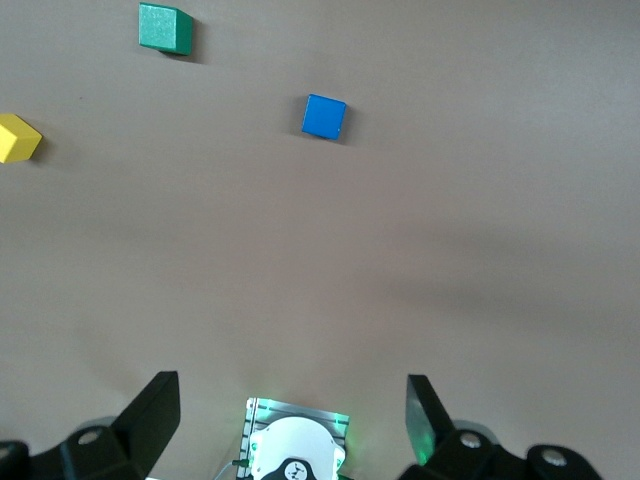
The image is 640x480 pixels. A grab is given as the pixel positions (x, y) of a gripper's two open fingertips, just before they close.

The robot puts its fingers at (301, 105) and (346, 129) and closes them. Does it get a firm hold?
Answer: Yes

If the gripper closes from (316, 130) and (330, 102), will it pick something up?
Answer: No

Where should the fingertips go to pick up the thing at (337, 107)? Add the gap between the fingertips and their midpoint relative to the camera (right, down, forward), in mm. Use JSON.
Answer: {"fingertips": [[300, 110], [349, 123]], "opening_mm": 71, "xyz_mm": [3, -173, 538]}

